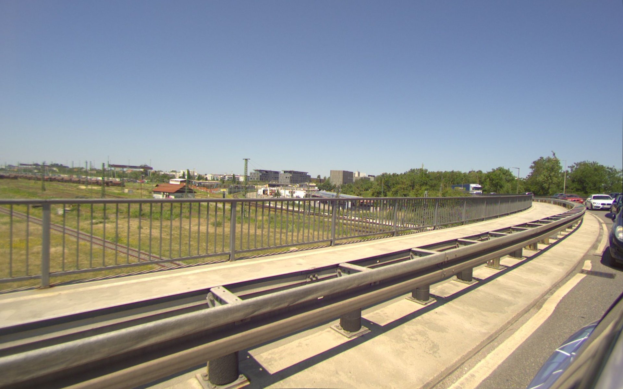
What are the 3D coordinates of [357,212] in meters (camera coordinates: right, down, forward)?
(1.13, 0.47, 7.27)

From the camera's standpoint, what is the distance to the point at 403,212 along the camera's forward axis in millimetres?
8697

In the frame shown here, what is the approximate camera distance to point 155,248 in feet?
141

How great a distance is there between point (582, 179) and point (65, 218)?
111m

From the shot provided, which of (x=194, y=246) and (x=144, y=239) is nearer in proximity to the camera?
(x=194, y=246)

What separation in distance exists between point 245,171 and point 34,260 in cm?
4405

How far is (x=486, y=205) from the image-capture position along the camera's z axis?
43.6 ft

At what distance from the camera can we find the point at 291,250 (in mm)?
42967

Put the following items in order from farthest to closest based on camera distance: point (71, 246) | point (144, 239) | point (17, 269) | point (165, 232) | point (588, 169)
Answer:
point (588, 169)
point (165, 232)
point (144, 239)
point (71, 246)
point (17, 269)

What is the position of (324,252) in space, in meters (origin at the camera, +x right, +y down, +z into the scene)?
(2.38, 8.19, 44.36)

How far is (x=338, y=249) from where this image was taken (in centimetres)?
4666

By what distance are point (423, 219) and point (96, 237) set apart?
55.3m

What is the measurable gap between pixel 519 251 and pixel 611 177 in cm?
8261

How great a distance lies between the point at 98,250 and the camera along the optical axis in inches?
1594

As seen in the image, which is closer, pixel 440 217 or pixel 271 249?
pixel 440 217

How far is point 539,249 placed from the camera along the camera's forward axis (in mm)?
7378

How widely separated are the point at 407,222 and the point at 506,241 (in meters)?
3.64

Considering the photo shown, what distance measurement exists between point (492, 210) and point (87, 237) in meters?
55.7

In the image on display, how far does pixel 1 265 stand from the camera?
1262 inches

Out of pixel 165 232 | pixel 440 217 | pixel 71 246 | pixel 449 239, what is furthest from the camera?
pixel 165 232

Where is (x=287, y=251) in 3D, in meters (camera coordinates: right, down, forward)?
(-2.58, 7.59, 42.20)

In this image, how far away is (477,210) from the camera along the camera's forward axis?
12.5 meters

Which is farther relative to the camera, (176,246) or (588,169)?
(588,169)
